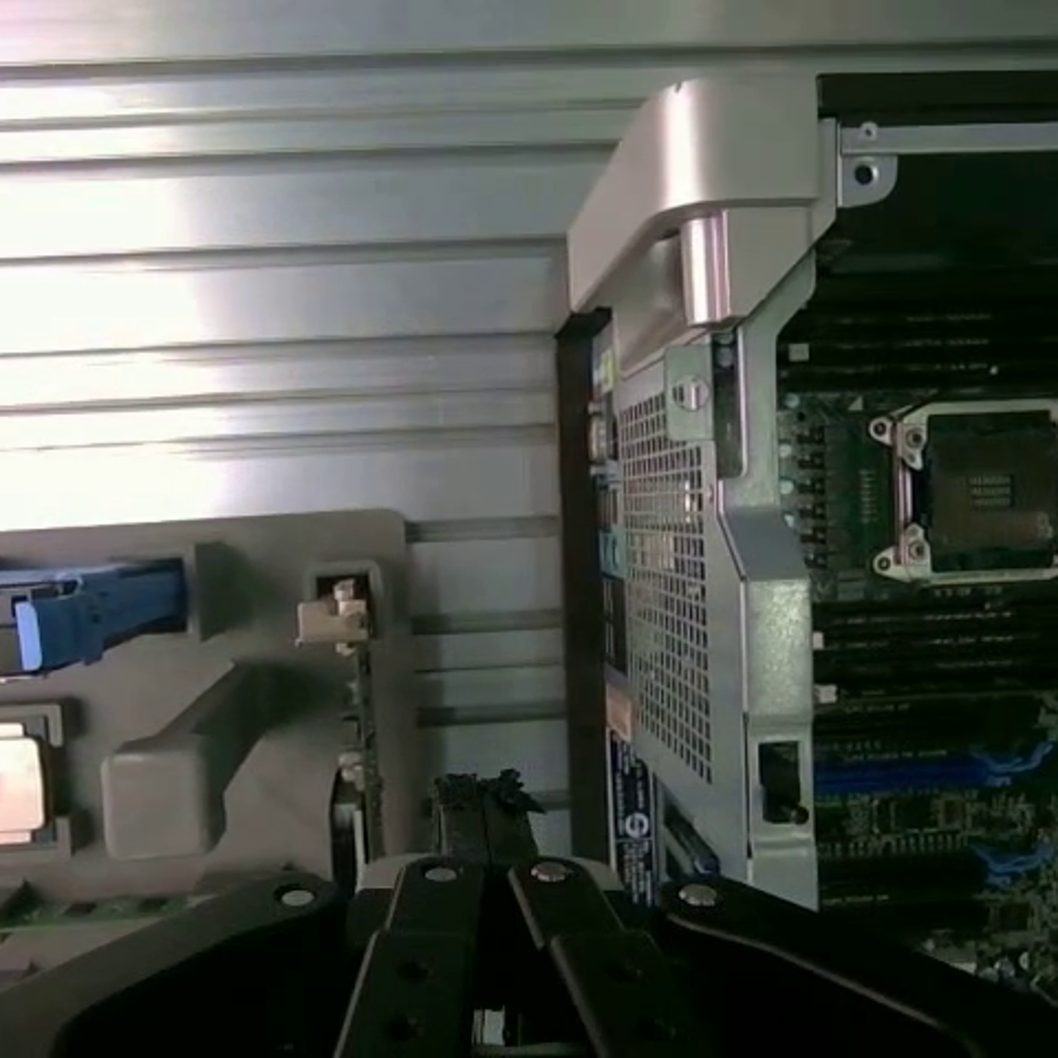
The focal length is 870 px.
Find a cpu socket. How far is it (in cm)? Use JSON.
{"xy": [995, 479], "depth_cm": 35.7}
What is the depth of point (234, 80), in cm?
36.5
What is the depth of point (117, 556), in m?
0.363
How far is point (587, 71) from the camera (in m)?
0.367
